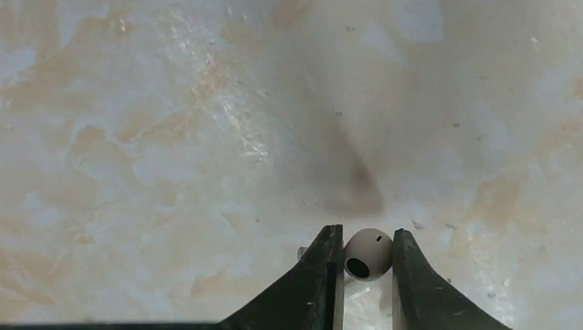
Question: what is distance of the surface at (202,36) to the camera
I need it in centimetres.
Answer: 14.2 cm.

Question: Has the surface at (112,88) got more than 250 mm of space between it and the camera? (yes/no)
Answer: No.

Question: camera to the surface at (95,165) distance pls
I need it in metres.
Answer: 0.172 m.

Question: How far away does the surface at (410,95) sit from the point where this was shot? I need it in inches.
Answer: 5.5 in.

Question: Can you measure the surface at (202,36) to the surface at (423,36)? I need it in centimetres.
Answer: 6.3 cm.

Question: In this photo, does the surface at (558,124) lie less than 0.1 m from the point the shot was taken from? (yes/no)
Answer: No.

